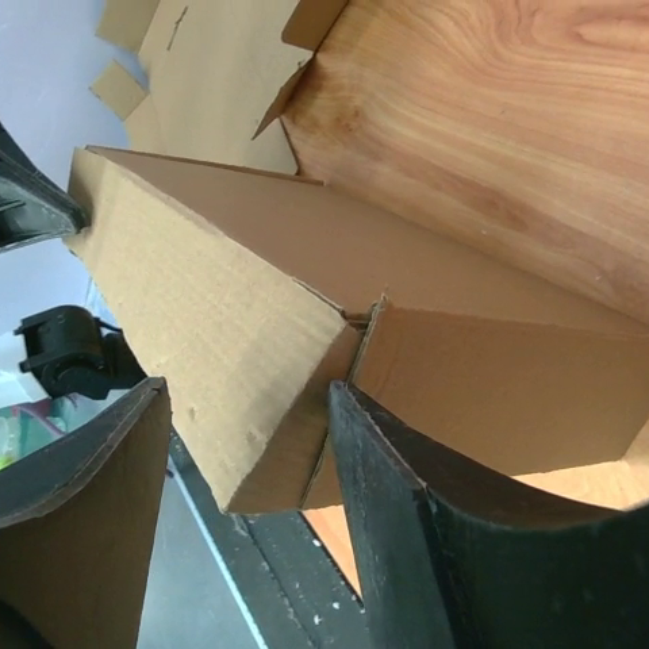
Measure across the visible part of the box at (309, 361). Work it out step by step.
Physical size ≈ 24.0 cm
Opposite edges: (86, 267), (558, 467)
Size in pixels = √((558 - 86)² + (467 - 267)²) = 513 px
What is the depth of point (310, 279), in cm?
16.5
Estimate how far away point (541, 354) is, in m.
0.186
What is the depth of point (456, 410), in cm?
17.8
